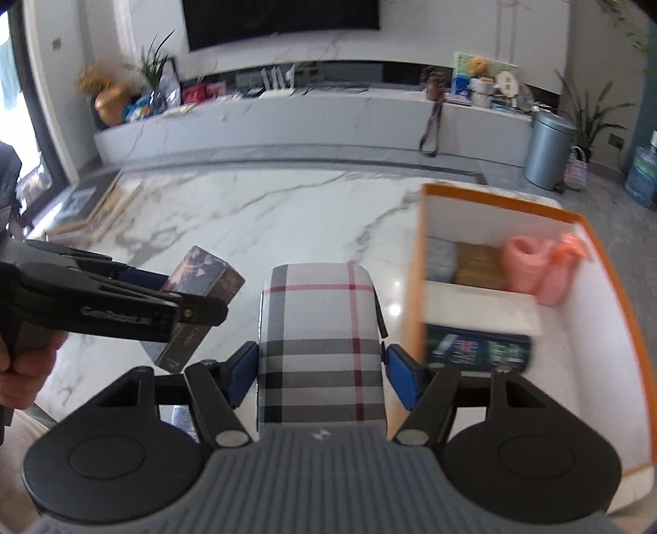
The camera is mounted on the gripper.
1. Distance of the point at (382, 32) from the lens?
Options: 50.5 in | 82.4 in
50.5 in
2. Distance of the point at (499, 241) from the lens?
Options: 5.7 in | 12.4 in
12.4 in
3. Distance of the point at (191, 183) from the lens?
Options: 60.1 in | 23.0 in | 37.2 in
23.0 in
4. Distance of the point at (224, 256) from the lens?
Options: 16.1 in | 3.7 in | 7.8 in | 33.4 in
16.1 in
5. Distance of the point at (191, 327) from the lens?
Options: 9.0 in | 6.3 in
6.3 in
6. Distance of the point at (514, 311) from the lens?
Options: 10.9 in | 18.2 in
10.9 in
